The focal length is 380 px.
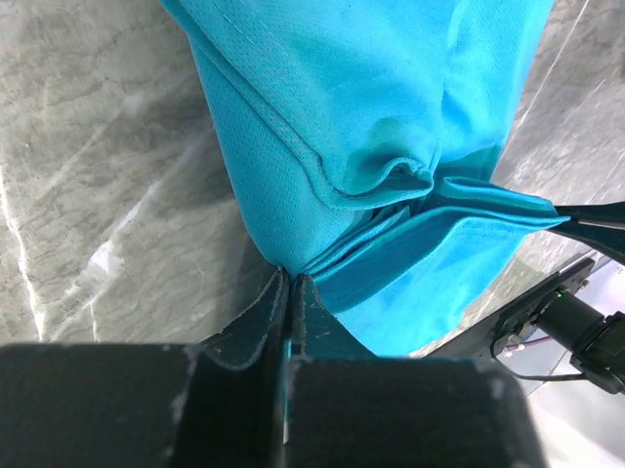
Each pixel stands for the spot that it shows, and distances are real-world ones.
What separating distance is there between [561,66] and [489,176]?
3.47 inches

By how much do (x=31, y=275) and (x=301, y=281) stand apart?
4.14 inches

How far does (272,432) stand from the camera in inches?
2.74

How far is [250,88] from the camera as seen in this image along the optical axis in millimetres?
131

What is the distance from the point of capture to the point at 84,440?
2.9 centimetres

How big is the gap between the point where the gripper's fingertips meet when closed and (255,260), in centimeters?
5.9

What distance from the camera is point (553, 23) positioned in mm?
226

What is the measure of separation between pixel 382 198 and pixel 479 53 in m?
0.09

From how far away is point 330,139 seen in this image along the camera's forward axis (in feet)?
0.51

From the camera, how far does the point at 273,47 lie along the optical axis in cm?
12.7

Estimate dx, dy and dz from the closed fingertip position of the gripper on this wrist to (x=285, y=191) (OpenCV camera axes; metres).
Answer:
(-0.004, -0.035, 0.002)

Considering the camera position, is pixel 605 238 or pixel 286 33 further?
pixel 605 238

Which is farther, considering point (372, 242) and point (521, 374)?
point (521, 374)

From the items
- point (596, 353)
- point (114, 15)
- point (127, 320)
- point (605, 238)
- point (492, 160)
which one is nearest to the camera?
point (114, 15)

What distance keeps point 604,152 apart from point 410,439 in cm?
45.3

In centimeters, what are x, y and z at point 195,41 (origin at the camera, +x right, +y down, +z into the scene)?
(-3.6, -6.1, 11.9)

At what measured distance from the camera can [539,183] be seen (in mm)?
333

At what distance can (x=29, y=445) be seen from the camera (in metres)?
0.03

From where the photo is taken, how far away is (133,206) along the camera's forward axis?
0.499 feet

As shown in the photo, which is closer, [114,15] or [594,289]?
[114,15]

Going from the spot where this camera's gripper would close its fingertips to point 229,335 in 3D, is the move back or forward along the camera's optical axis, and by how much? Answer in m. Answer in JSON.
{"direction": "back", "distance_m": 0.065}

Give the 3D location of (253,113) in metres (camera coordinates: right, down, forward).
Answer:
(-0.020, -0.044, 0.136)

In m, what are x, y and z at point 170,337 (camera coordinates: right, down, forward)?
(-0.074, 0.054, 0.202)

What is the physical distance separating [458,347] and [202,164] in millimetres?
399

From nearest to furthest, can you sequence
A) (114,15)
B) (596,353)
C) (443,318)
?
(114,15), (443,318), (596,353)

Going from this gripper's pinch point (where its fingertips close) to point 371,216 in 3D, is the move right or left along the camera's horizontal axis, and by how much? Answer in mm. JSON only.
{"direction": "right", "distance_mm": 37}

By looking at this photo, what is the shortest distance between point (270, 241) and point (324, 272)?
0.130 feet
